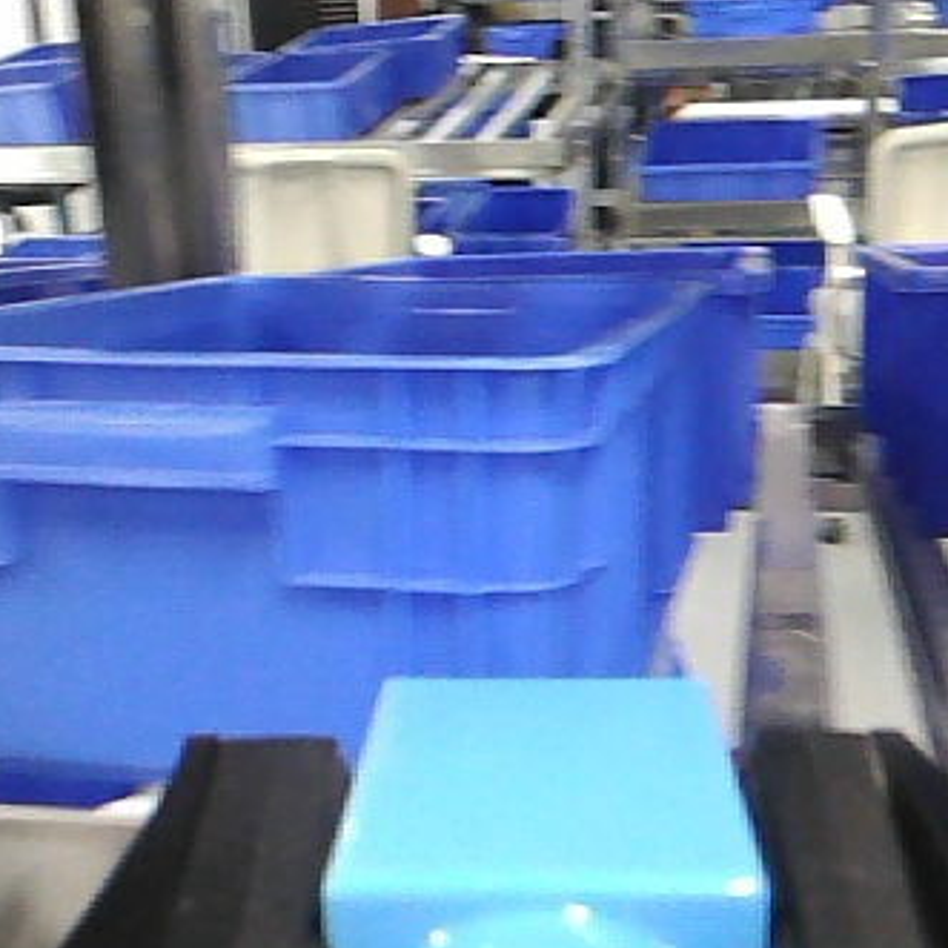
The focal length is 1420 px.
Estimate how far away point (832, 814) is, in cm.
10.1
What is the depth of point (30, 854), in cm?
44.3
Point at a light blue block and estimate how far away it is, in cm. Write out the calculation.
Pixel: (548, 886)
Opposite edges: (327, 932), (766, 932)
Size in the image = 766 - 327 = 439 px
True size ≈ 2.8 cm
Depth = focal length · true size / size in the image = 1420 · 2.8 / 439 = 9.1 cm
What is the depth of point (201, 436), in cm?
44.3
